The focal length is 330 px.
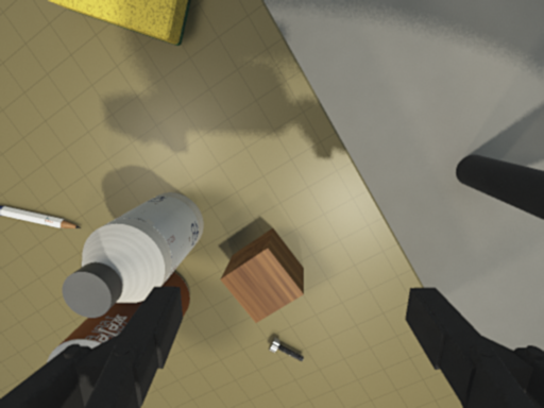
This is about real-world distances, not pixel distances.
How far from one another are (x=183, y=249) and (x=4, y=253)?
0.744 feet

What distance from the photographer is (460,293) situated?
105.1 centimetres

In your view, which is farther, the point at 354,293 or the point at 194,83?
the point at 354,293

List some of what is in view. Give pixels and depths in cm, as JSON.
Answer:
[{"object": "bottle", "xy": [133, 254], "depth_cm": 21.6}, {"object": "pencil", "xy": [36, 218], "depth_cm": 32.6}, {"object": "block", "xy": [265, 276], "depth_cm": 27.5}, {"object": "bolt", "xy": [281, 347], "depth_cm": 34.0}]

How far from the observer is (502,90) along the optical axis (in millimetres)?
890

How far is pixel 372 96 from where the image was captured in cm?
92.3

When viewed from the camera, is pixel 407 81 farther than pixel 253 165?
Yes

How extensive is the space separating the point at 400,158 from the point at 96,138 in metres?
0.844

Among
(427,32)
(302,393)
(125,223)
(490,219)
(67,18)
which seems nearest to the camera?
(125,223)

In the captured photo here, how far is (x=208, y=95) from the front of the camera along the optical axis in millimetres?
289

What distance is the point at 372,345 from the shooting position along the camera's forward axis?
13.37 inches

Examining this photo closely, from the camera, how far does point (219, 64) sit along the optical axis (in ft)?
0.925

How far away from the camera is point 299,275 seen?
0.296 meters

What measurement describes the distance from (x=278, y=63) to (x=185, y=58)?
80 millimetres

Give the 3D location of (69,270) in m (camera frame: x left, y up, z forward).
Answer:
(0.212, -0.070, 0.349)

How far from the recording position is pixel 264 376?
362mm

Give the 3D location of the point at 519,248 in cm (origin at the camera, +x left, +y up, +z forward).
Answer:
(-73.9, -13.2, 99.6)

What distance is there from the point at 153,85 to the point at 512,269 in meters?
1.147
